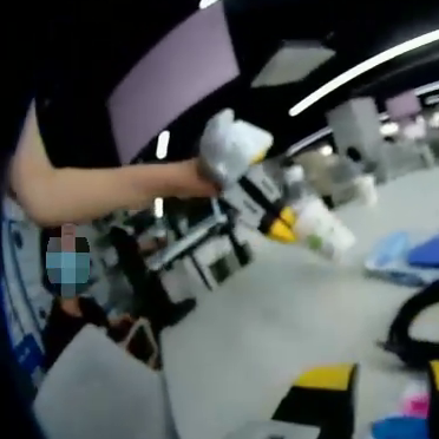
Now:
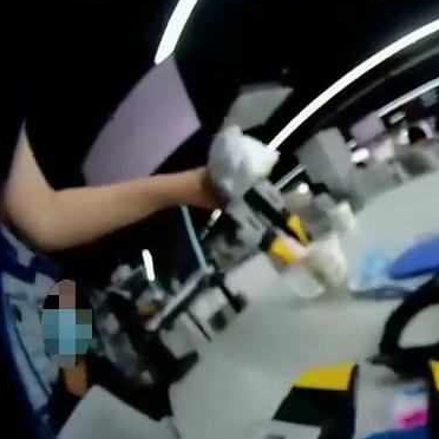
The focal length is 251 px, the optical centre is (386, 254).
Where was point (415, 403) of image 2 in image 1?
[421, 392]
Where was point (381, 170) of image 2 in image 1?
[409, 148]
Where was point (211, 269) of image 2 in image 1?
[224, 218]
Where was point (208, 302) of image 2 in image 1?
[214, 248]
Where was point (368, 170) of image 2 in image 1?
[395, 146]
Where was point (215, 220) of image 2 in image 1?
hidden
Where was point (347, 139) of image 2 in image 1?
[380, 111]
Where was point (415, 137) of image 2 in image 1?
out of view
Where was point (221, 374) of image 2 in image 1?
[219, 327]
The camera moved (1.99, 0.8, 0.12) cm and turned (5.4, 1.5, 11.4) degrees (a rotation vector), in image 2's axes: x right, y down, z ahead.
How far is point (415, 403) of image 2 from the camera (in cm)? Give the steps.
Match in image 1: (421, 392)
Lens distortion: too large to triangulate
Depth by eye: about 14.8 cm
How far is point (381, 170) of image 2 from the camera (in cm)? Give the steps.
Match in image 1: (409, 148)
Lens distortion: too large to triangulate
Depth by eye: about 304.6 cm
